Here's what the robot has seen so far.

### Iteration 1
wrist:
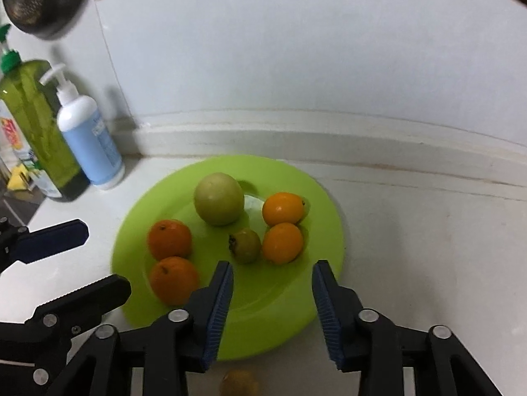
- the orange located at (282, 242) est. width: 1.4 inches

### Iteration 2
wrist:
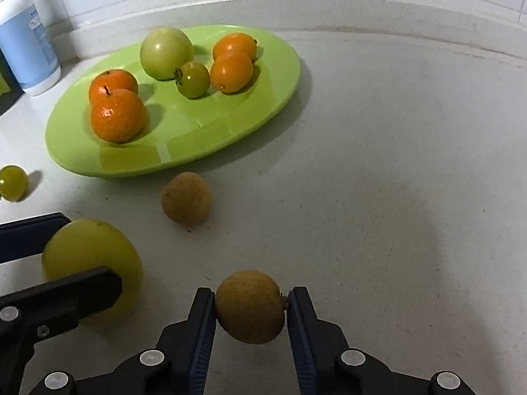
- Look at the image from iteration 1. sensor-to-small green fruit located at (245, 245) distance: 8.1 inches
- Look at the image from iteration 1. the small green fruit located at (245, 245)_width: 1.1 inches
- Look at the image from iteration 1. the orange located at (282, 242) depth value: 8.0 inches
